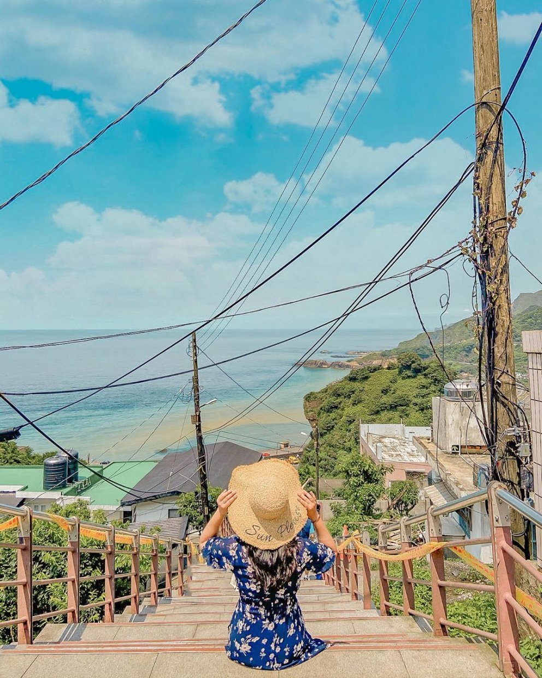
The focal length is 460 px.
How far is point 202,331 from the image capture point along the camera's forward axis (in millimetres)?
18797

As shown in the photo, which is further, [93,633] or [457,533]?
[457,533]

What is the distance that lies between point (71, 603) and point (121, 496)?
20.2 meters

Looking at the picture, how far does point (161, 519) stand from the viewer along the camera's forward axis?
20.8m

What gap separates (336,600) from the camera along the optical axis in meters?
5.46

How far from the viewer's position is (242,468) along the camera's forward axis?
98.4 inches

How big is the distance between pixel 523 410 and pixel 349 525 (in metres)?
14.7

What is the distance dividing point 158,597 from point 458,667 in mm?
5270

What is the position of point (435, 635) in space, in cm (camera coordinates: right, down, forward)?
(105, 189, 297)

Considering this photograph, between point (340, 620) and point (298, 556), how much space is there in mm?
1749

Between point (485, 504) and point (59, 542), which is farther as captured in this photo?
point (59, 542)

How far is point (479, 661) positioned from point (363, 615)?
2.16 metres

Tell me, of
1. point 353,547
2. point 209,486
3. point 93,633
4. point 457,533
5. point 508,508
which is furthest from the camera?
point 209,486

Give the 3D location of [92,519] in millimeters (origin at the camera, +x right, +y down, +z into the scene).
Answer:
(-5490, 5557, 14258)

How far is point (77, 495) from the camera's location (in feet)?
72.2

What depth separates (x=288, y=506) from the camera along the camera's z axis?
2297mm

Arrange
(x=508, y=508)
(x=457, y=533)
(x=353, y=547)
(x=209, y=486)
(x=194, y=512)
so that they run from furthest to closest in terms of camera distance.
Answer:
(x=209, y=486), (x=194, y=512), (x=457, y=533), (x=353, y=547), (x=508, y=508)

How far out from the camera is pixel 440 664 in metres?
2.24

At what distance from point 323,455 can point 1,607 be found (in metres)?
37.6

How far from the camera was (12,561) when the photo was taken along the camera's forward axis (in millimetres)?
6559

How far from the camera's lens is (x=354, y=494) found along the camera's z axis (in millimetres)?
18969

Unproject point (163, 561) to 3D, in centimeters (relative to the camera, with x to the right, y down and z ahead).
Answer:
(-282, 583, 1216)

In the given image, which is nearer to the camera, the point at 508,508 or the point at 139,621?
the point at 508,508
